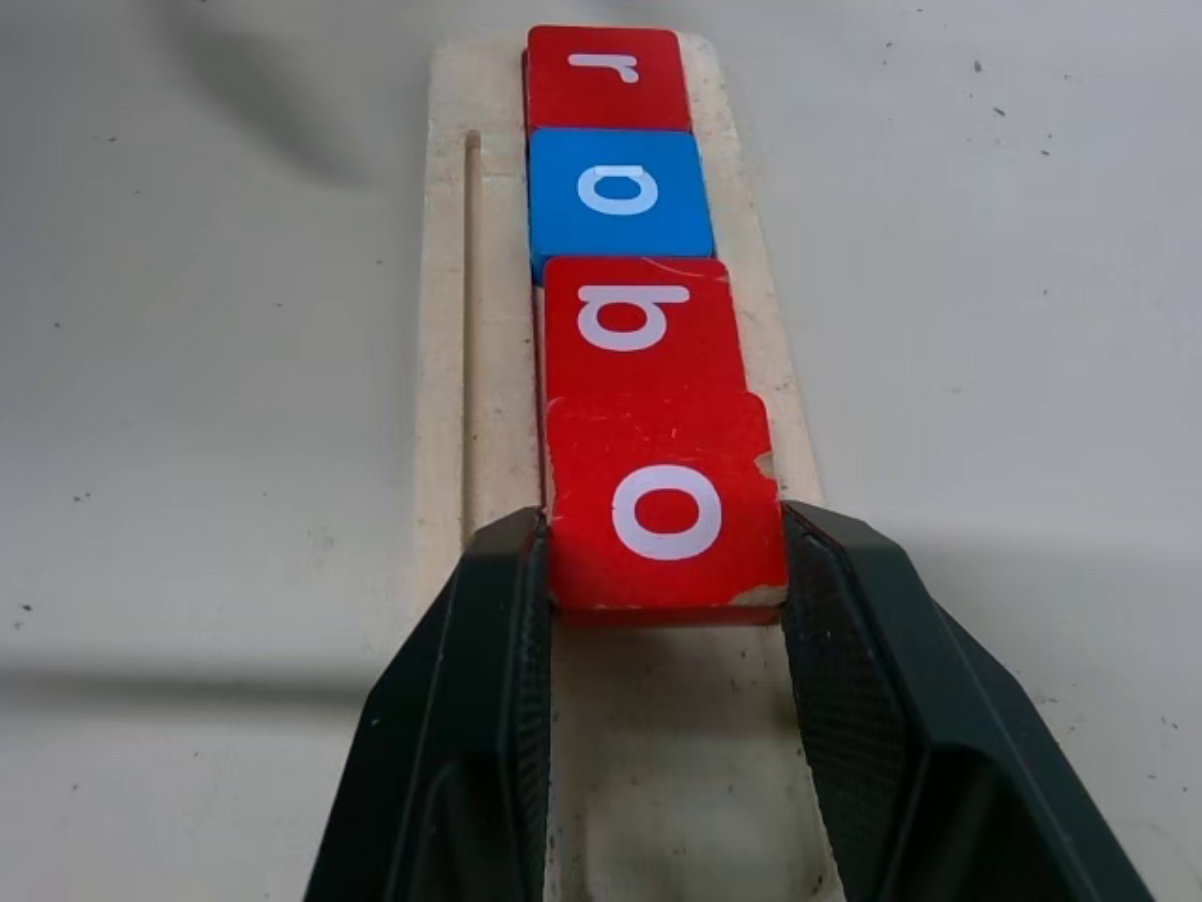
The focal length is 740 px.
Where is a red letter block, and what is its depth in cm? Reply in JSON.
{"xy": [590, 76], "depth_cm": 14.0}
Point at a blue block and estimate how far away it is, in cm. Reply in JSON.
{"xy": [615, 192], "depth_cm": 12.7}
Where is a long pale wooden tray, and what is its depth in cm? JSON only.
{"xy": [682, 790], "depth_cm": 9.3}
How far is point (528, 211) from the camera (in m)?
0.13
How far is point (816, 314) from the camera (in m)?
0.13
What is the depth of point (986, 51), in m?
0.17
